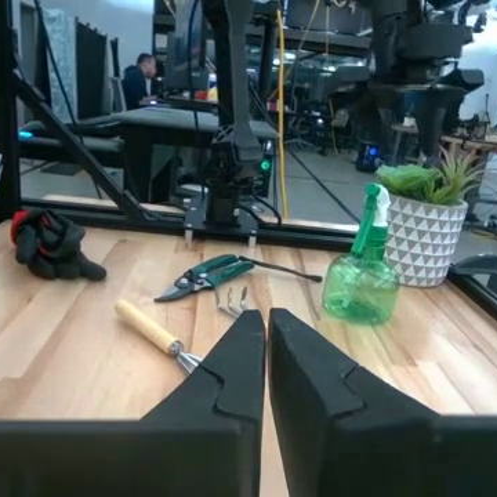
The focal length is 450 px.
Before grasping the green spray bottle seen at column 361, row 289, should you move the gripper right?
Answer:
Yep
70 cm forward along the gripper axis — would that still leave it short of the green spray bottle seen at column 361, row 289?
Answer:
Nope
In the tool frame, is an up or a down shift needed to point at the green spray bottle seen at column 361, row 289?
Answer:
Down
